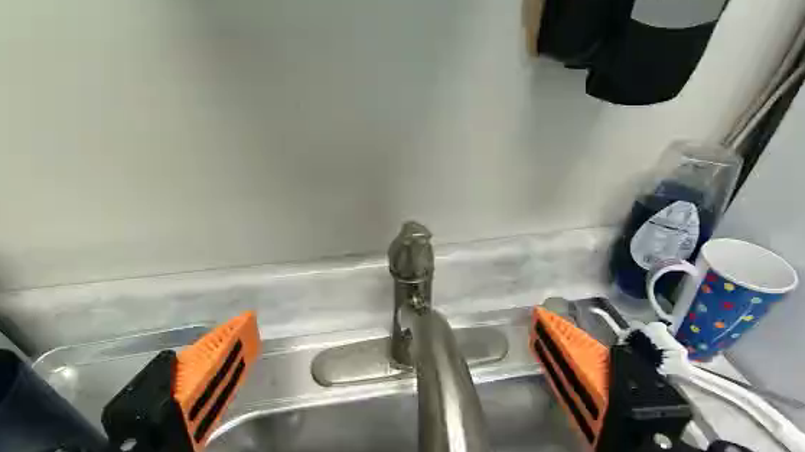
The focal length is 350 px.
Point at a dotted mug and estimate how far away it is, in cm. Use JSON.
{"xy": [739, 277], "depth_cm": 38.0}
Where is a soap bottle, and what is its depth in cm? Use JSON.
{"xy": [684, 198], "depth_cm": 40.5}
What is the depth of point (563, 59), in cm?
34.3
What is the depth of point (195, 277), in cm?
45.8
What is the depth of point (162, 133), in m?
0.353
